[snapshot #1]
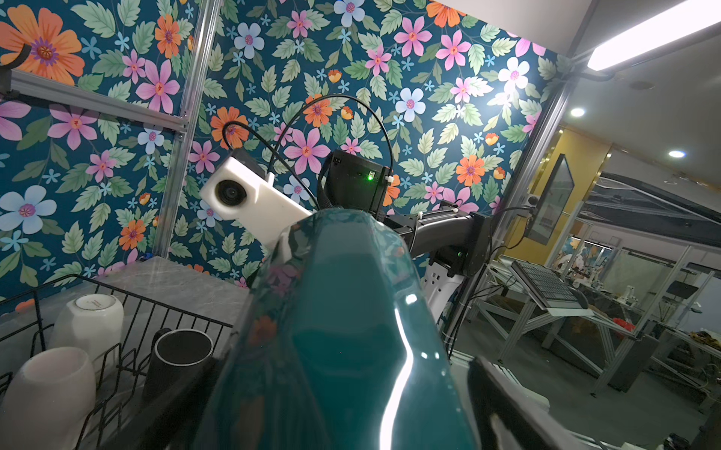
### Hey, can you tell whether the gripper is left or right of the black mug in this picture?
Right.

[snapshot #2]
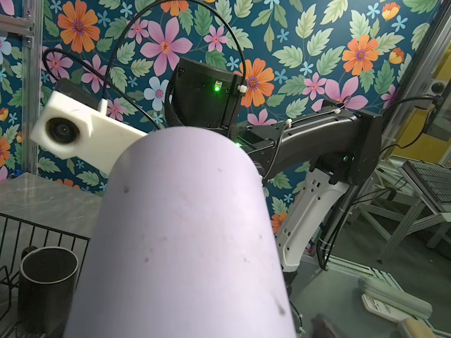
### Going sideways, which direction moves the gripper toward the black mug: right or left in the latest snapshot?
Left.

